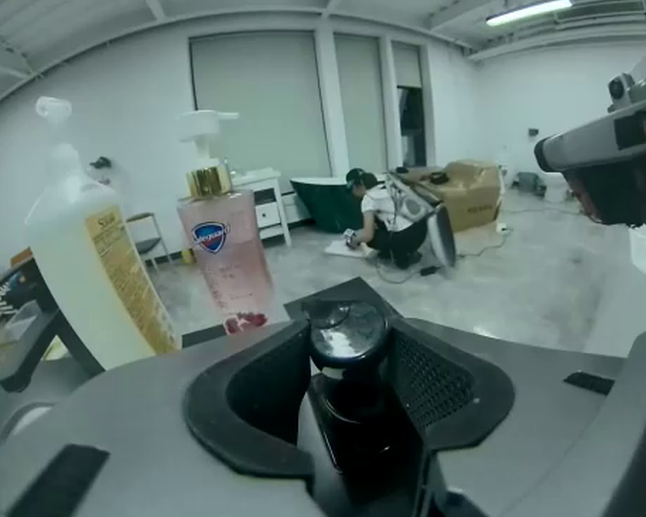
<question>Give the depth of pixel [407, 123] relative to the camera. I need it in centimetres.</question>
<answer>About 287 cm.</answer>
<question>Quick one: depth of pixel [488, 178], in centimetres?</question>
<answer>About 169 cm.</answer>
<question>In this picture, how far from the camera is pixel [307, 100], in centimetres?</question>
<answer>About 231 cm.</answer>
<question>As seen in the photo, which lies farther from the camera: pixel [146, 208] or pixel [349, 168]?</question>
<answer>Pixel [349, 168].</answer>
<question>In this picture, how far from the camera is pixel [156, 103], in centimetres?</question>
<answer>About 170 cm.</answer>
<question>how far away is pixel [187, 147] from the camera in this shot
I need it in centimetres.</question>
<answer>About 203 cm.</answer>
